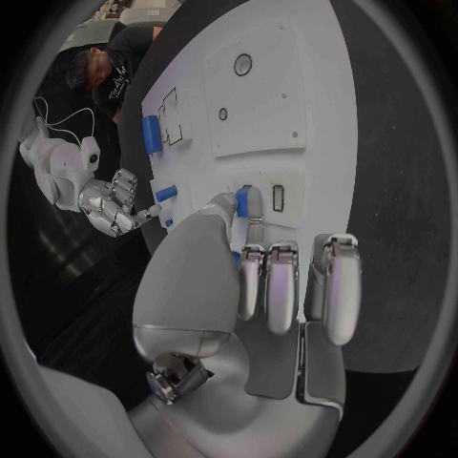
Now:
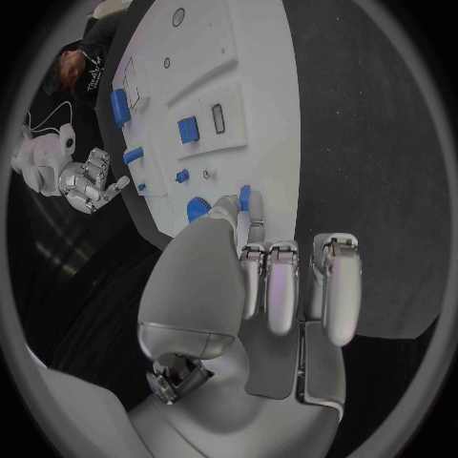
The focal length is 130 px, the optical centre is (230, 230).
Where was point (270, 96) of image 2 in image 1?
[328, 193]
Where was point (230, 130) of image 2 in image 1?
[288, 212]
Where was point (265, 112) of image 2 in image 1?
[321, 205]
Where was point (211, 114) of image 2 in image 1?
[271, 191]
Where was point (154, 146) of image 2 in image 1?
[190, 190]
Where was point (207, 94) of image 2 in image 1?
[270, 171]
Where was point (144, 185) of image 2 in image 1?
[172, 221]
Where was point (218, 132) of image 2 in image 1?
[275, 209]
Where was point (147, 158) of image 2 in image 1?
[181, 199]
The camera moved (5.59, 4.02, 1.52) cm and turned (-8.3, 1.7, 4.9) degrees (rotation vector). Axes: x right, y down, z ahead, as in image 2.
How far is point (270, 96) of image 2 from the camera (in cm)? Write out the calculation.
In image 1: (328, 193)
Lens distortion: too large to triangulate
Estimated depth ≈ 8.6 cm
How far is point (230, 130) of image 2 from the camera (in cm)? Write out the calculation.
In image 1: (288, 212)
Lens distortion: too large to triangulate
Estimated depth ≈ 11.3 cm
